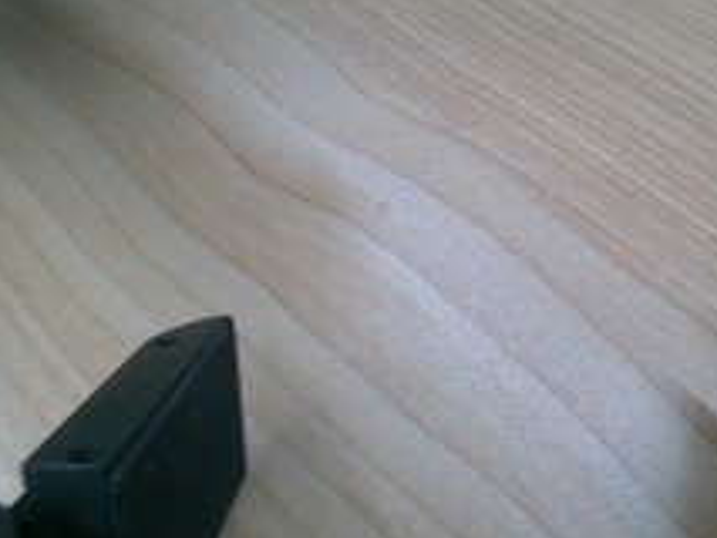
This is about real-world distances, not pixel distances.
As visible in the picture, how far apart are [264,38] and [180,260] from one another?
0.179 ft

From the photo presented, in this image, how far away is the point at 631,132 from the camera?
0.135 meters

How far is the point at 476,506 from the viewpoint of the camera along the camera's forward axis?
0.326 feet

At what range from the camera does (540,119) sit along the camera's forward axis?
0.452 ft

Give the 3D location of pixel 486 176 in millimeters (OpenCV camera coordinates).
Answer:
(23, -17, 131)

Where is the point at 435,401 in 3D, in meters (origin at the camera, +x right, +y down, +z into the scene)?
(0.012, 0.020, 0.108)

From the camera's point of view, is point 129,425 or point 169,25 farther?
point 169,25

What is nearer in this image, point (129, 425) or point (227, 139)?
point (129, 425)

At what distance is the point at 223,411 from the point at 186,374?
0.40 inches

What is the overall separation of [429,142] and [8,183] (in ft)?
0.248

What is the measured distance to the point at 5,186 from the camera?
13.6 cm

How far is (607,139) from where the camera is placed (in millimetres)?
134

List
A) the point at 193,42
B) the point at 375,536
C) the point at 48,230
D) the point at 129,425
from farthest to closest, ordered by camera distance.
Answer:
the point at 193,42 → the point at 48,230 → the point at 375,536 → the point at 129,425

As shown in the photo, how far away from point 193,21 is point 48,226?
5.5cm

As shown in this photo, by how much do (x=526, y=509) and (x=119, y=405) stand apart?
0.057 meters

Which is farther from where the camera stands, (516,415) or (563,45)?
(563,45)

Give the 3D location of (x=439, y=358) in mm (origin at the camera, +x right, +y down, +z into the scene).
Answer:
(13, 14, 112)

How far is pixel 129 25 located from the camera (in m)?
0.158

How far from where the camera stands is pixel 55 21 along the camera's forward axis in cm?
16.0

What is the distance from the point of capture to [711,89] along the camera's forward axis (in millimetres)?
140

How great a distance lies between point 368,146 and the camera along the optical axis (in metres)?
0.137

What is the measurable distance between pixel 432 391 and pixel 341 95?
0.211ft

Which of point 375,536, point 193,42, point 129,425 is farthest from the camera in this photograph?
point 193,42
